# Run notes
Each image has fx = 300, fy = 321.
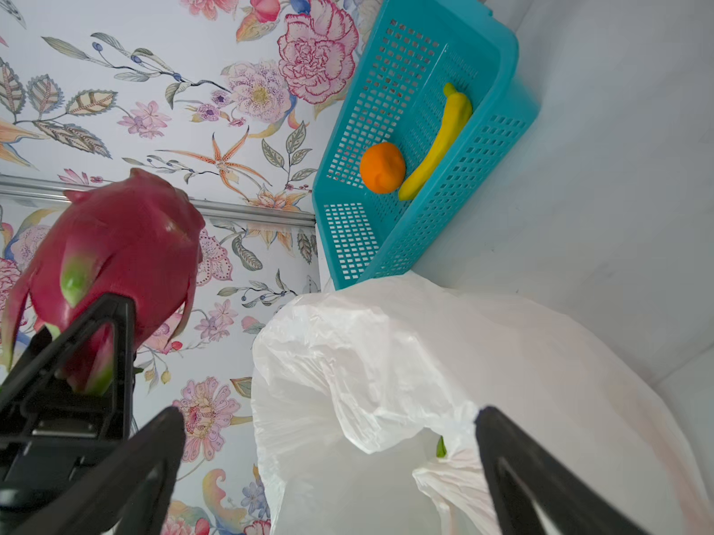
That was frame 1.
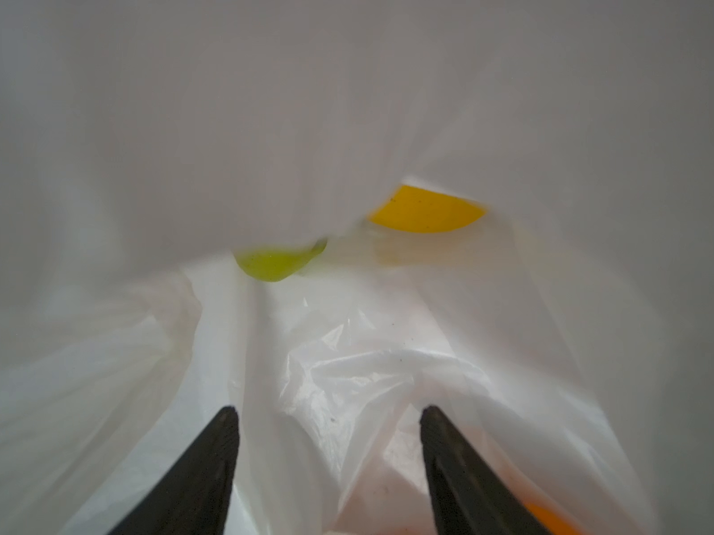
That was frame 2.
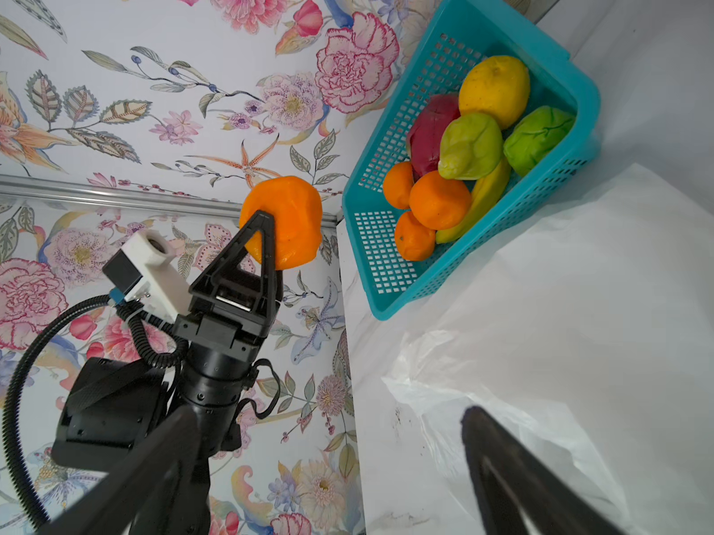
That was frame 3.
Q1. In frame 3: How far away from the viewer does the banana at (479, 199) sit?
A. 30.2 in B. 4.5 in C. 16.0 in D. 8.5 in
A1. C.

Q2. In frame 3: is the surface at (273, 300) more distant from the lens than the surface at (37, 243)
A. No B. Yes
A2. A.

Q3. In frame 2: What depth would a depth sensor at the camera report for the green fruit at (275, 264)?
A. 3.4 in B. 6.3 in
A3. B.

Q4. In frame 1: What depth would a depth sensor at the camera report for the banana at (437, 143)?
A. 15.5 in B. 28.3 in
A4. A.

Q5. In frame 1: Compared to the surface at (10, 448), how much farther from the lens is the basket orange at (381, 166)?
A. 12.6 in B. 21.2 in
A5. A.

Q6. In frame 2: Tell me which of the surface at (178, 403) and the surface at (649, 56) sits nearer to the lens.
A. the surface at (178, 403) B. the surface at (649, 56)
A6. B.

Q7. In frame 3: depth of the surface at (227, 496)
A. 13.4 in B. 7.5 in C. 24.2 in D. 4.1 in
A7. C.

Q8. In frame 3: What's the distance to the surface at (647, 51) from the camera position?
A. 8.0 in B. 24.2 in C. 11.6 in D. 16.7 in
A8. C.

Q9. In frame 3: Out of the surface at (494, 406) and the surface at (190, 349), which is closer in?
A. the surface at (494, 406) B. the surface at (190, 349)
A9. A.

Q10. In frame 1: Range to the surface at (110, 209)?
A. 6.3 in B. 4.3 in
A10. A.

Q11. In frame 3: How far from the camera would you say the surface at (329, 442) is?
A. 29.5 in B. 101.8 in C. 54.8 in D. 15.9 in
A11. A.

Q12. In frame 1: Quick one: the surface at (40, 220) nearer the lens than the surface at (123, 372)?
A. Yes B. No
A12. B.

